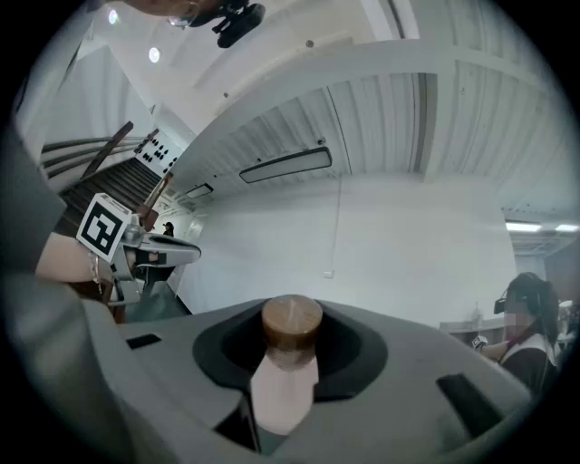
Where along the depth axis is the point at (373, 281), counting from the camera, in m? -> 1.036
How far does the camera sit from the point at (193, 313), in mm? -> 1963
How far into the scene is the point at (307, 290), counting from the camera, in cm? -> 128.7
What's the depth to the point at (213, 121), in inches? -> 45.8
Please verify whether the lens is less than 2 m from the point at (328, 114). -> Yes
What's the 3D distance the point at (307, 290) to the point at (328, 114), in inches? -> 69.2
